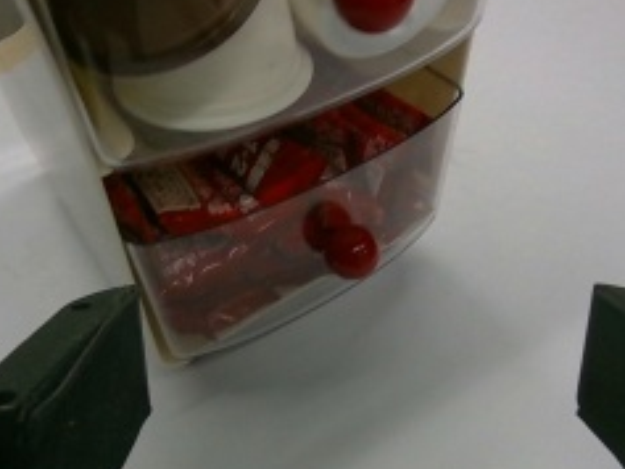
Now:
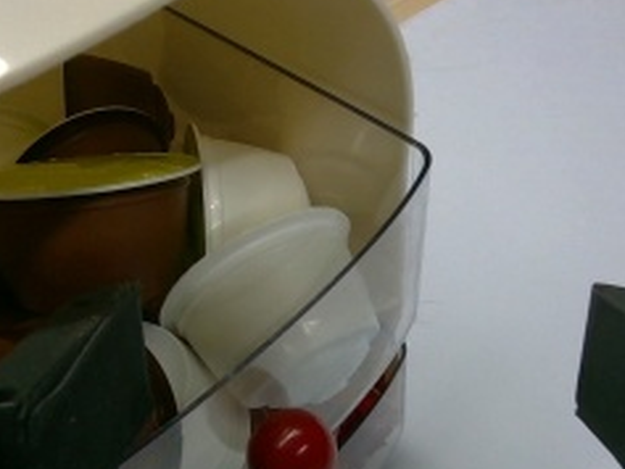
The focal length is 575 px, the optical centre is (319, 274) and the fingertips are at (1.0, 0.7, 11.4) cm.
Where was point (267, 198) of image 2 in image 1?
out of view
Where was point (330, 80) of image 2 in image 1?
out of view
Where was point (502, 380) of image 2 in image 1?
[529, 220]
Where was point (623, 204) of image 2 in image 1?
out of view
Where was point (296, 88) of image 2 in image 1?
out of view
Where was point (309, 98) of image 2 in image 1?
out of view
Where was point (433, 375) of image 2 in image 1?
[465, 206]
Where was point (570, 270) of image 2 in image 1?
[596, 155]
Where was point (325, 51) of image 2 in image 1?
out of view
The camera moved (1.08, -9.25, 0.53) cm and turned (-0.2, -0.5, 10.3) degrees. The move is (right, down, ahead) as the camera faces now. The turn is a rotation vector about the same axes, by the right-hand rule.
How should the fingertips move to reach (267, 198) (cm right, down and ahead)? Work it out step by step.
Same point in image 1: out of view, so can't triangulate
Depth ≈ 14.9 cm
Right of the camera = (x - centre x) * depth / focal length = (267 - 319) * 14.9 / 575 = -1.3 cm
Down from the camera = (y - centre y) * depth / focal length = (198 - 274) * 14.9 / 575 = -2.0 cm
Offset = (right, down, depth) - fingertips = (-1.3, -2.0, 14.9) - (1.0, 0.7, 11.4) = (-2.3, -2.7, 3.5) cm
Would closing now pinch that exact spot? no
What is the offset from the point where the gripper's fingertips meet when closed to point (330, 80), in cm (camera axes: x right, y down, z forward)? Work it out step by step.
Same point in image 1: out of view, so can't triangulate
Depth ≈ 13.1 cm
Right of the camera = (x - centre x) * depth / focal length = (330 - 319) * 13.1 / 575 = 0.3 cm
Down from the camera = (y - centre y) * depth / focal length = (80 - 274) * 13.1 / 575 = -4.4 cm
Offset = (right, down, depth) - fingertips = (0.3, -4.4, 13.1) - (1.0, 0.7, 11.4) = (-0.7, -5.1, 1.7) cm
Would closing now pinch that exact spot? no
